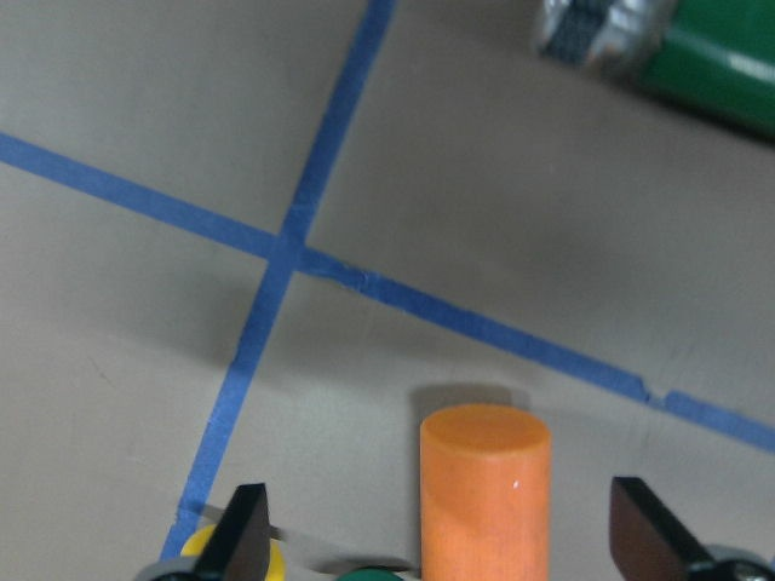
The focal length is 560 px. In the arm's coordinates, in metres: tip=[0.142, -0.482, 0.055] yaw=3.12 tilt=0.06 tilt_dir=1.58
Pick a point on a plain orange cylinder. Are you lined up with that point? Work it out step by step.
Plain orange cylinder: at (484, 485)
Spot straight below the gripper: (424, 430)
Error right in the image: about 0.020 m
Error up in the image: about -0.015 m
Image right, in the arm's axes = (cos(yaw), sin(yaw)) = (cos(3.12), sin(3.12)) = (-1.000, 0.022)
Image up, in the arm's axes = (-sin(yaw), cos(yaw)) = (-0.022, -1.000)
Move = error right * image right + error up * image up = 0.020 * (-1.000, 0.022) + (-0.015) * (-0.022, -1.000) = (-0.020, 0.015) m
Goal = tip + move = (0.142, -0.482) + (-0.020, 0.015) = (0.122, -0.467) m
Length of the move = sqrt((-0.020)^2 + 0.015^2) = 0.025 m
Lined up (within 0.02 m)? 0.025 >= 0.02, so no
